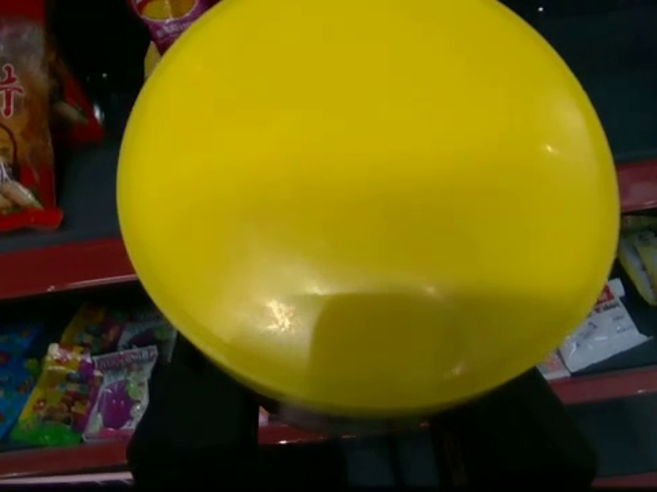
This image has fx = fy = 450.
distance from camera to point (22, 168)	14.6 in
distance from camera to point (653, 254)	31.6 in
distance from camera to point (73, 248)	14.1 in
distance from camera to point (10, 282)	14.3 in
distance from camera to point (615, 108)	17.0 in
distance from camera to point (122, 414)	25.5 in
